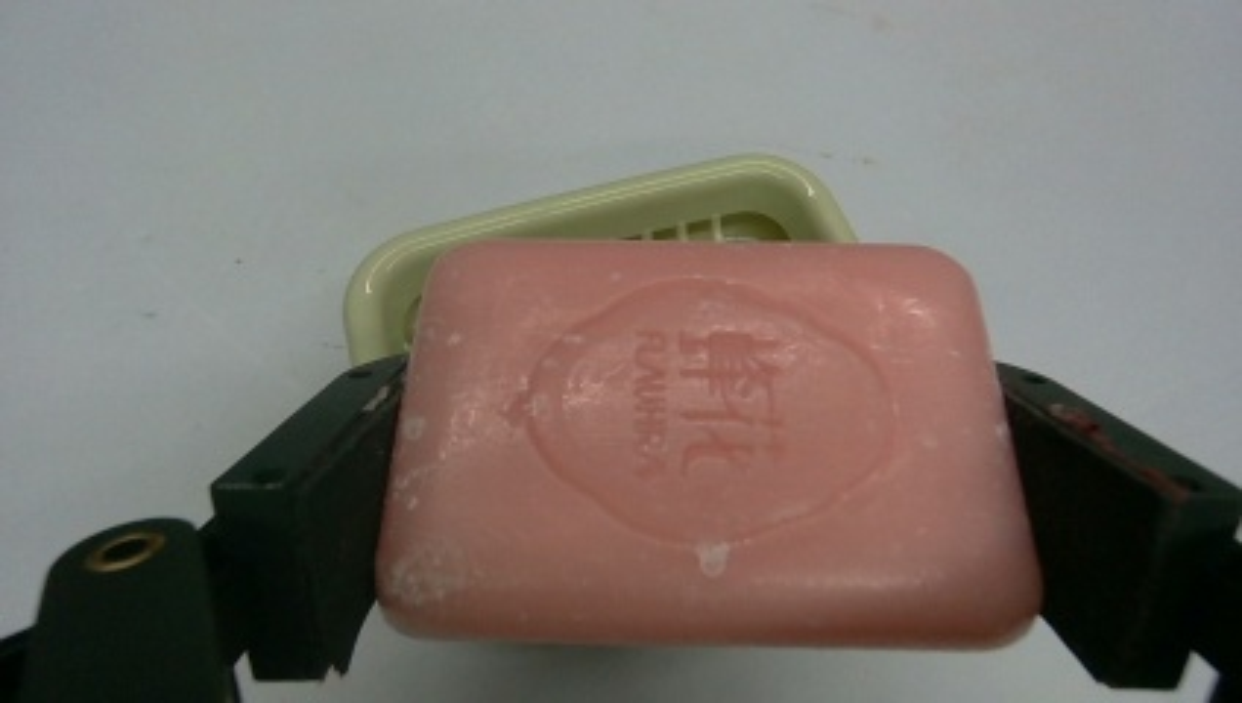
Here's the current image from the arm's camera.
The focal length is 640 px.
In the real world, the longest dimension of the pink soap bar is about 2.9 in.
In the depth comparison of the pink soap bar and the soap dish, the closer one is the pink soap bar.
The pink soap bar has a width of 1.9 in.
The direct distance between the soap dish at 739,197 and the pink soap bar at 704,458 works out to 4.4 in.
